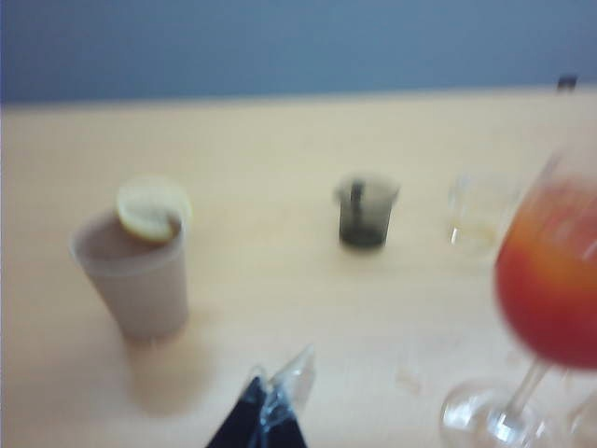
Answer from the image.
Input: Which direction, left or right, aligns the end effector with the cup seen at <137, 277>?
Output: Left
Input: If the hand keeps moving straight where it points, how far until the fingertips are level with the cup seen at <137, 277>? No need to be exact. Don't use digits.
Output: Sixteen centimetres
